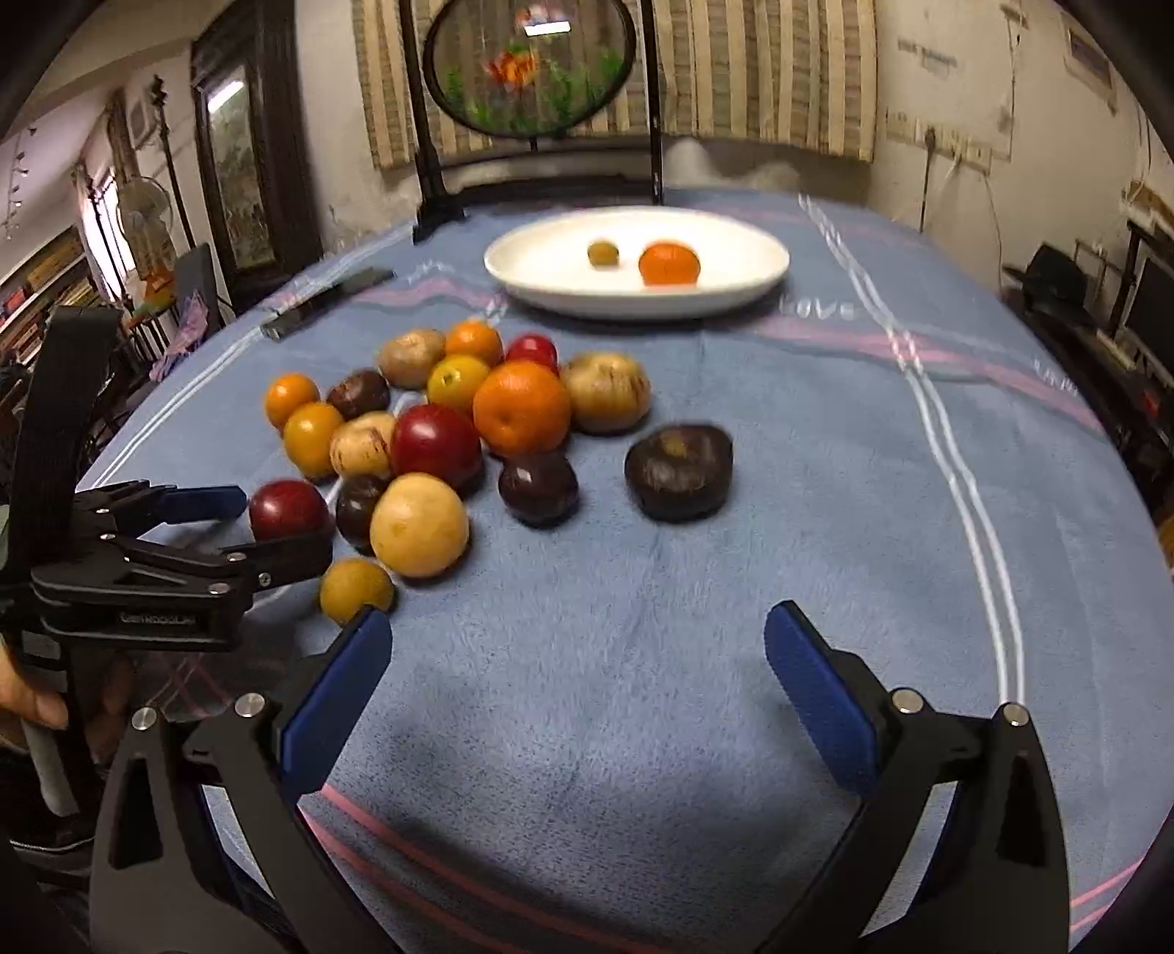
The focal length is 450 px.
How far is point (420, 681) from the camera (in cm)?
13.3
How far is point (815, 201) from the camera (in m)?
0.542
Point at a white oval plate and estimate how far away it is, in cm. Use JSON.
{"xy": [540, 263], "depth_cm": 38.9}
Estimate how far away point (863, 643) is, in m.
0.127
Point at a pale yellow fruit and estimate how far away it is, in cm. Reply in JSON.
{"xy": [417, 521], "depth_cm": 15.1}
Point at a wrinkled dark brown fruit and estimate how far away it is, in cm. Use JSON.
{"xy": [679, 472], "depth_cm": 16.9}
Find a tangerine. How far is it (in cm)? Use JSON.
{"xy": [523, 402], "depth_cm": 18.7}
